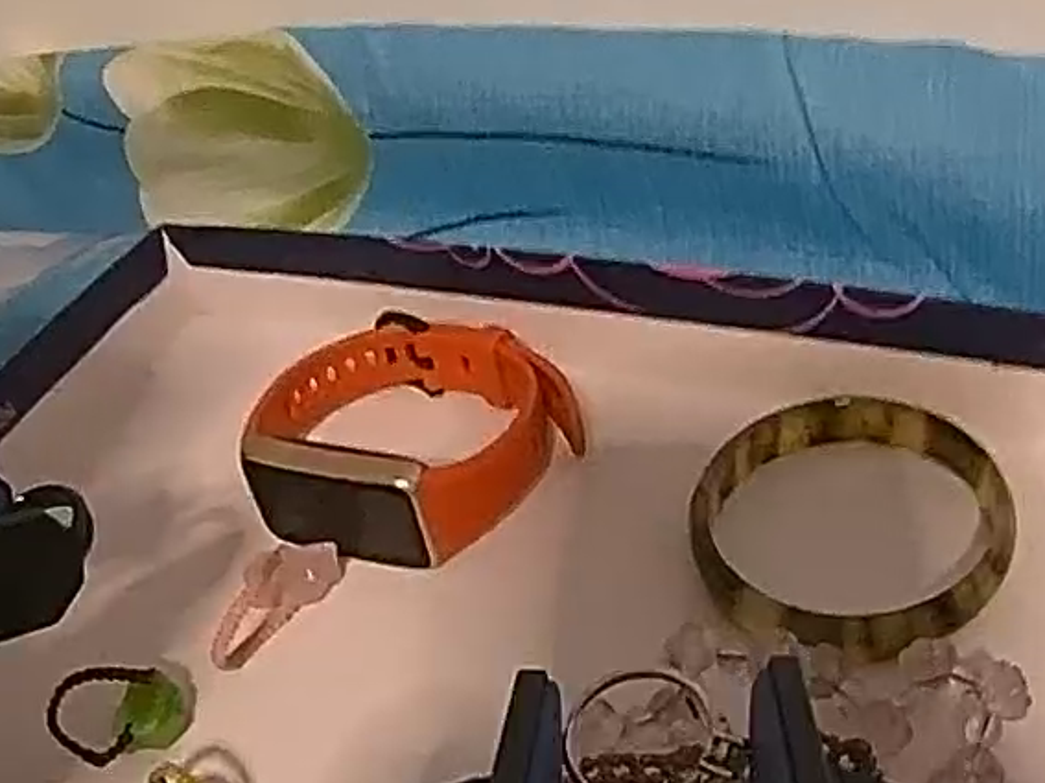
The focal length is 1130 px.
### If the robot grabbed at the view's centre and missed the pink clip, which way should the next attempt move, left or right?
left

### If something struck the pink clip on its right as seen in the photo, would the pink clip move toward the middle or the edge of the frame?
the edge

